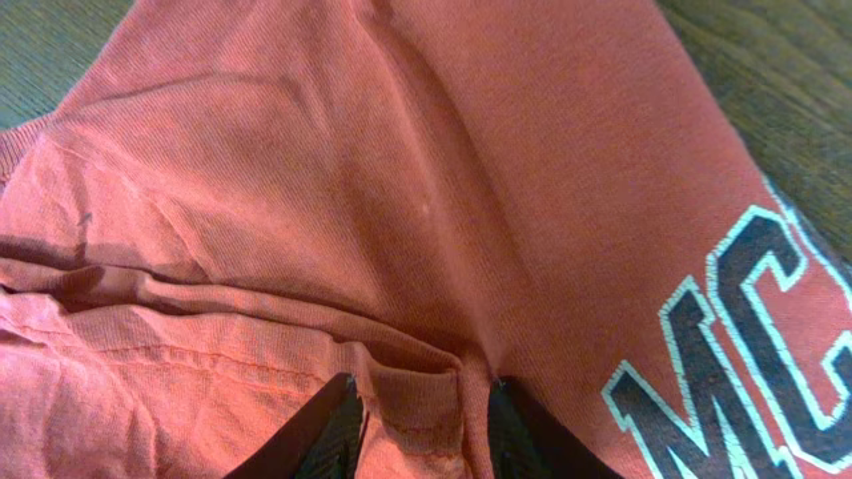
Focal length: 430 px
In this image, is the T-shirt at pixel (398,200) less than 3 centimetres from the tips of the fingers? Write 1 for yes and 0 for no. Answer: 0
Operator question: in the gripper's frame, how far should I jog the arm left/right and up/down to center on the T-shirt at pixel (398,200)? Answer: 0.6 centimetres left, then 3.4 centimetres up
